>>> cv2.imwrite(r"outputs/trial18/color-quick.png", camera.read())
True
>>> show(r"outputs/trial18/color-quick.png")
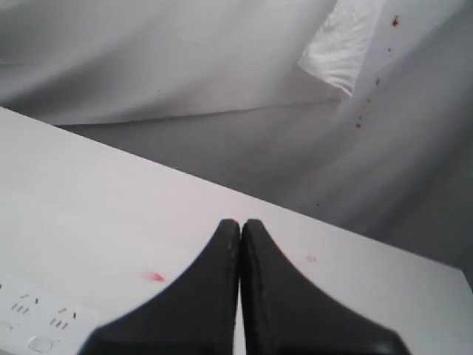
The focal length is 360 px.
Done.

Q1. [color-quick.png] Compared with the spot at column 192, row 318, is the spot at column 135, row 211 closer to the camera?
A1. no

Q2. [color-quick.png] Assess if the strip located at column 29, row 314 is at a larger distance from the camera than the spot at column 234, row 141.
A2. no

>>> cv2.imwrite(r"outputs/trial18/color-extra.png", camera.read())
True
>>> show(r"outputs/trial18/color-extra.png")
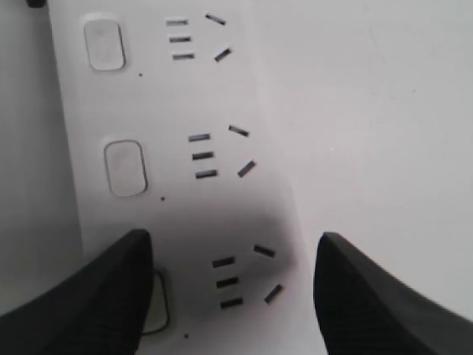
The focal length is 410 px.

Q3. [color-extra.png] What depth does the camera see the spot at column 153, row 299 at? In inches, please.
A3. 4.8 inches

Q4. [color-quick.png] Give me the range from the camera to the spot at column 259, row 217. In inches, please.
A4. 25.4 inches

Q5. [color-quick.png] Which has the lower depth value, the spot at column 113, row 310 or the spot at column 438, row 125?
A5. the spot at column 113, row 310

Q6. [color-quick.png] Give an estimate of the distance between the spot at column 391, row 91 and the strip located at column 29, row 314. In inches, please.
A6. 31.5 inches

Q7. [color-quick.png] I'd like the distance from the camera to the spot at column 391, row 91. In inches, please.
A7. 33.1 inches

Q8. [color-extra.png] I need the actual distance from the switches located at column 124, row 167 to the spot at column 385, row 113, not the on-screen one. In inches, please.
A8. 4.5 inches

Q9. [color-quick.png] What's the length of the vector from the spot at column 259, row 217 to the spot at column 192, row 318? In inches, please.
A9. 23.3 inches

